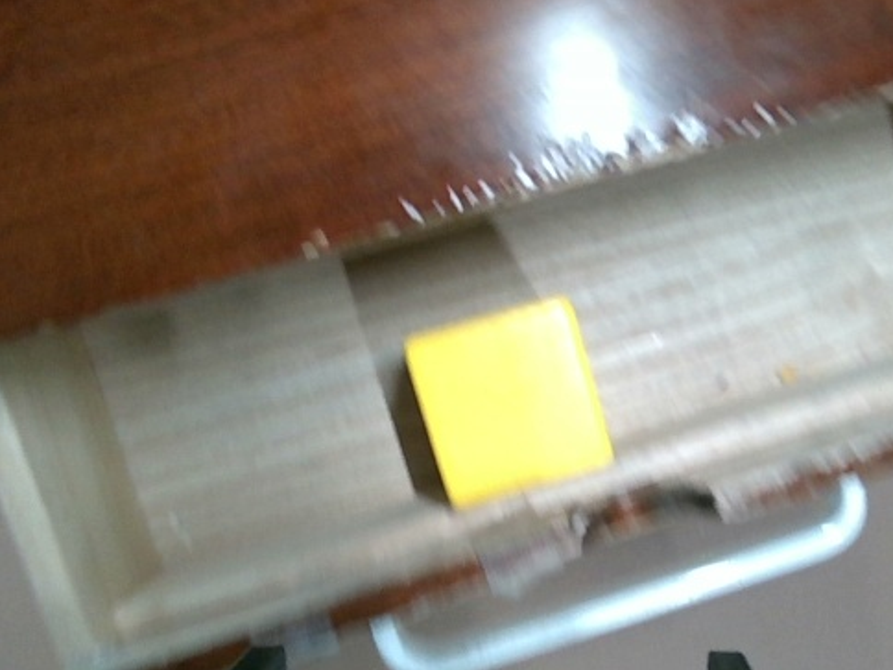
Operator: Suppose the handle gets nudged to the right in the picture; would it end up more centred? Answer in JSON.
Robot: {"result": "no"}
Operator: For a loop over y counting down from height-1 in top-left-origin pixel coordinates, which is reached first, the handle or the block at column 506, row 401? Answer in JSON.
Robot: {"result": "the handle"}
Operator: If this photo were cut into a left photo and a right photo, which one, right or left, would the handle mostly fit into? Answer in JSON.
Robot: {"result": "right"}
